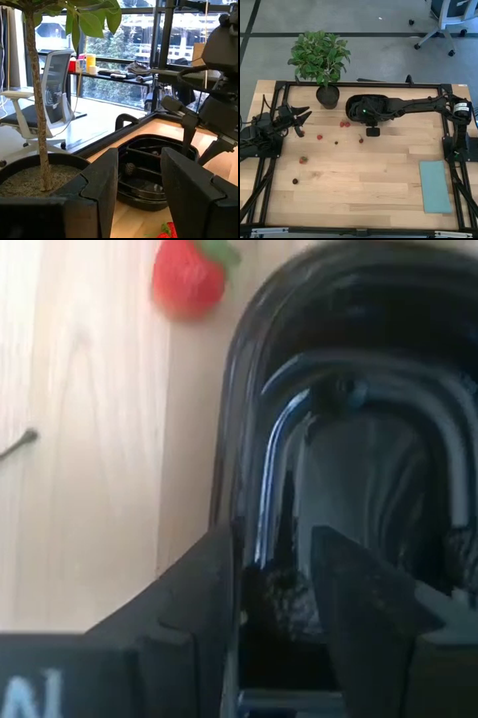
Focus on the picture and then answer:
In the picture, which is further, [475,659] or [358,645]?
[358,645]

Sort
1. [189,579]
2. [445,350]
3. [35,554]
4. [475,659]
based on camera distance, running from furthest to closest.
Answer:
[445,350]
[35,554]
[189,579]
[475,659]

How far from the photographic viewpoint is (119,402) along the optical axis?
0.501 ft

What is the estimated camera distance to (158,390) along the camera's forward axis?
157 mm

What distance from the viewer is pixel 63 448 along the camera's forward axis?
0.15 m

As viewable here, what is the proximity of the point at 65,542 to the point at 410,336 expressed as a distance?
0.15 meters

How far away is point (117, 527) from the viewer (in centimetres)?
15.3

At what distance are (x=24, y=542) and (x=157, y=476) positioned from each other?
0.165 ft

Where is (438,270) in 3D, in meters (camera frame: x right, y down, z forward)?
(0.064, -0.067, 0.139)

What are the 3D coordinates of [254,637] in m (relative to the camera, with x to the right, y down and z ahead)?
(0.005, 0.053, 0.144)

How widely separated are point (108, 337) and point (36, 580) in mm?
88

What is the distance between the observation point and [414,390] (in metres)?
0.18

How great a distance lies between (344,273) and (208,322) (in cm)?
5.6

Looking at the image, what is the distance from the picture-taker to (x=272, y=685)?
0.450 ft

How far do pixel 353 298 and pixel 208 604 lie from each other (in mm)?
116

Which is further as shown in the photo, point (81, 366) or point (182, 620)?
point (81, 366)

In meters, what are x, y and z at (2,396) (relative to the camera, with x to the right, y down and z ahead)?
(-0.079, -0.028, 0.140)

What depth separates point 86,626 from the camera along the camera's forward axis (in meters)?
0.15

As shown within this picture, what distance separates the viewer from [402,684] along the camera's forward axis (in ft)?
0.20

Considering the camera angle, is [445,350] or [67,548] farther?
[445,350]

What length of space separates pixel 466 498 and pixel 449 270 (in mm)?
98

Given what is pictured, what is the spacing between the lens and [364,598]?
0.231ft

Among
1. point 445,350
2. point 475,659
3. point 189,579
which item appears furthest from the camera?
point 445,350
